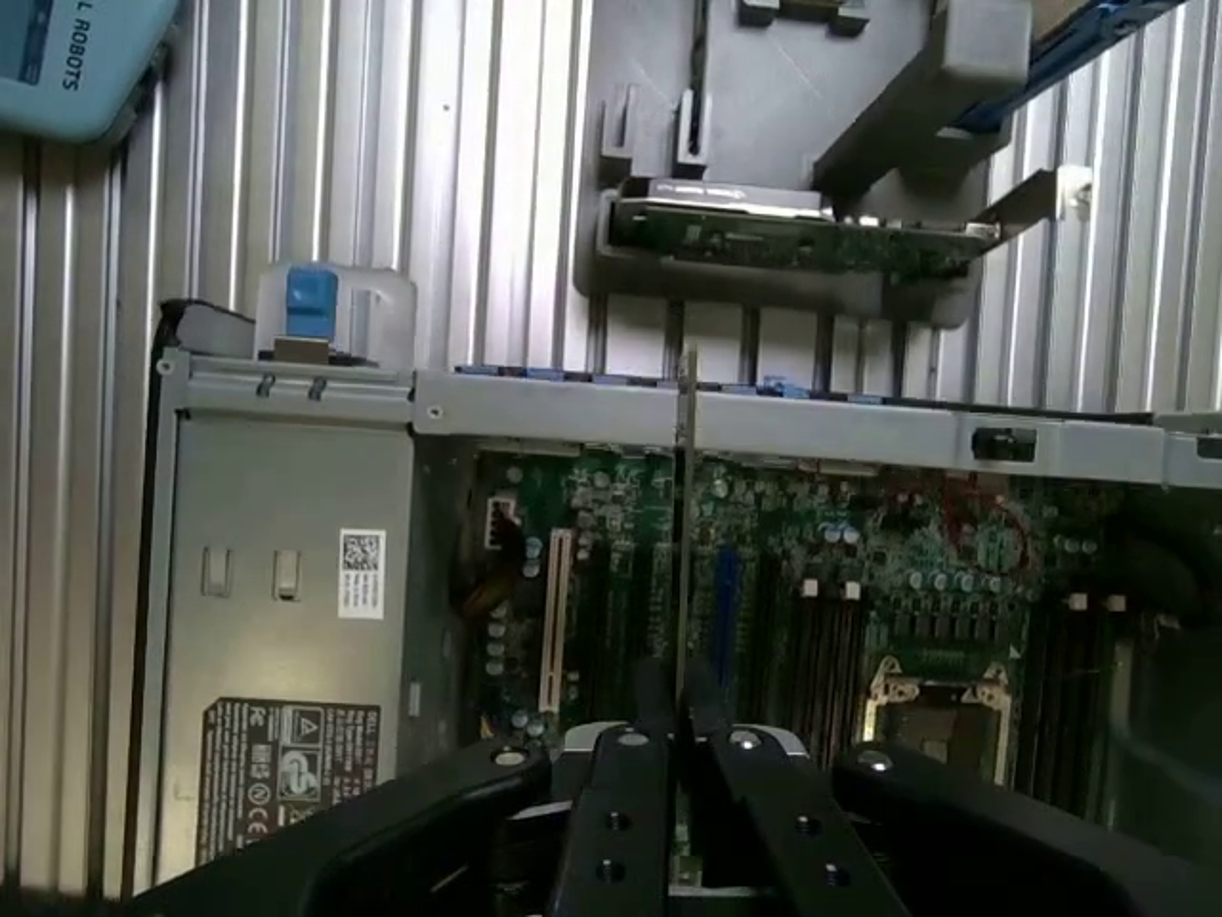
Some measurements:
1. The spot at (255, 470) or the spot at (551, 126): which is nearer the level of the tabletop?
the spot at (551, 126)
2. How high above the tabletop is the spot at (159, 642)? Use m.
0.162 meters
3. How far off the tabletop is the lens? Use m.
0.382 meters
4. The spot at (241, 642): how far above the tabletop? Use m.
0.161 meters
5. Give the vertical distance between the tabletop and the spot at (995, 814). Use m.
0.298 meters
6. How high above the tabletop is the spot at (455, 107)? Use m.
0.000 meters
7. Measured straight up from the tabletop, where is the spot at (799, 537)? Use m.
0.015 meters
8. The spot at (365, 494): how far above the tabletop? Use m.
0.162 meters
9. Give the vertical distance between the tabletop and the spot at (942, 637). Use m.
0.018 meters
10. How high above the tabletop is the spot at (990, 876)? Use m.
0.298 meters
